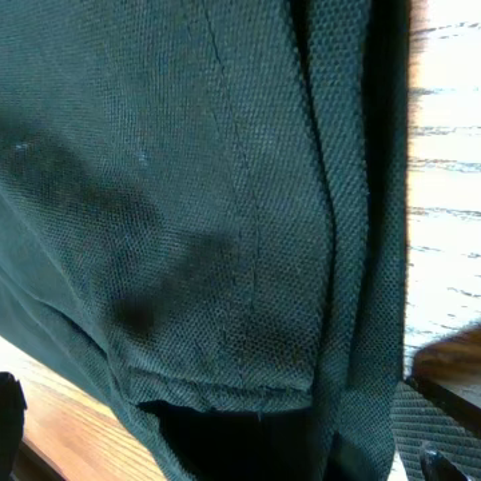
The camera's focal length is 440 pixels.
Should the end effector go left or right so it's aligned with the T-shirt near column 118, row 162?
left
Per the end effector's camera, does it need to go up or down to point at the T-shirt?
up
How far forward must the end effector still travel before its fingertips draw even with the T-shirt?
3.3 cm
